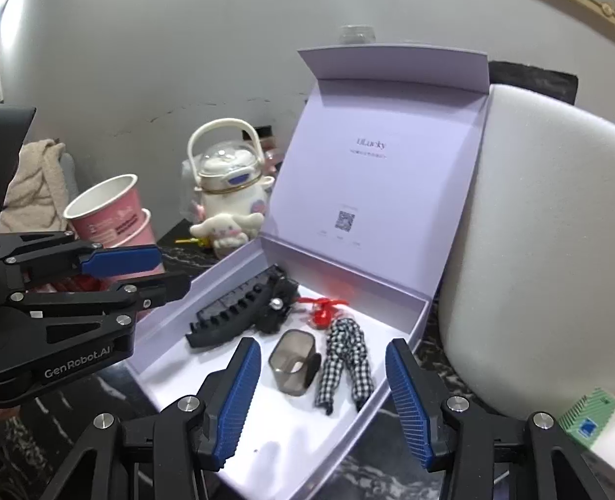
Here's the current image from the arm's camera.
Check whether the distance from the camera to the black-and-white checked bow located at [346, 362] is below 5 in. no
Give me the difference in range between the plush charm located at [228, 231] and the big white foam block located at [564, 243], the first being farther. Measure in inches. 8.7 in
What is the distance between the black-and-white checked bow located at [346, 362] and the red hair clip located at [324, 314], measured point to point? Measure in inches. 2.5 in
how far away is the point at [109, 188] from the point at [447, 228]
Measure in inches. 14.1 in
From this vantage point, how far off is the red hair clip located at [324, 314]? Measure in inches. 12.2 in
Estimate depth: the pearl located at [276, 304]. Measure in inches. 11.9 in
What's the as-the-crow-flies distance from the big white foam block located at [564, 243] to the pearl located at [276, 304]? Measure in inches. 10.2 in
